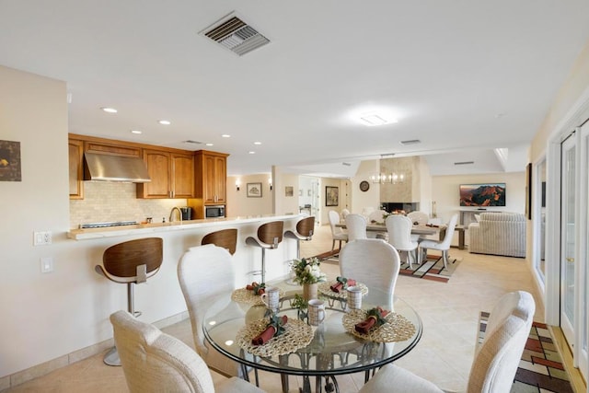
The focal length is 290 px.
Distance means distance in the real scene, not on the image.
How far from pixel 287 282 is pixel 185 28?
190 centimetres

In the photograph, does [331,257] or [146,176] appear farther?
[331,257]

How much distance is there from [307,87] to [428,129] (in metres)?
2.30

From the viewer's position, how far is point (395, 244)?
17.1 ft

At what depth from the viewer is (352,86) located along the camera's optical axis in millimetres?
2469

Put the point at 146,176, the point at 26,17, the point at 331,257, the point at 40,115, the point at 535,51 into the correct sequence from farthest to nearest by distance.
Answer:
the point at 331,257 → the point at 146,176 → the point at 40,115 → the point at 535,51 → the point at 26,17

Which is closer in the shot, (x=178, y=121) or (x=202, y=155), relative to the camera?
(x=178, y=121)

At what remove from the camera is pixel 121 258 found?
2.35 metres

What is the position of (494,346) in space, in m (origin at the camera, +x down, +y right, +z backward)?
(0.48, 0.63, -0.93)

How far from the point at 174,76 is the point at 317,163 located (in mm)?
5456

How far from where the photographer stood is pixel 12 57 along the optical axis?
1943mm

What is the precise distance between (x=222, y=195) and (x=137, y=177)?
1690 mm

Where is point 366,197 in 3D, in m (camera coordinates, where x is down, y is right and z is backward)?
(0.04, 2.76, -11.19)

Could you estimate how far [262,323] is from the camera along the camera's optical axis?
1.52m

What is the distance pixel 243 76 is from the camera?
89.4 inches

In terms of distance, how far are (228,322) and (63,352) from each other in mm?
1734

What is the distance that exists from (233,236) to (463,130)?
343 centimetres

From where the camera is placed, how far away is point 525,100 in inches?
112

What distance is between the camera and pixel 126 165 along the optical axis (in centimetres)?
460

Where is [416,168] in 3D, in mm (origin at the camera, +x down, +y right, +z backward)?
(-936, 4132, -9914)

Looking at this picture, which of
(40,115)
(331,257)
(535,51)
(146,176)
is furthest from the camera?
(331,257)

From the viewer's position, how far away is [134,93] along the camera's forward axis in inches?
102

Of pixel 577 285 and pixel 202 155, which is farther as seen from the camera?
pixel 202 155
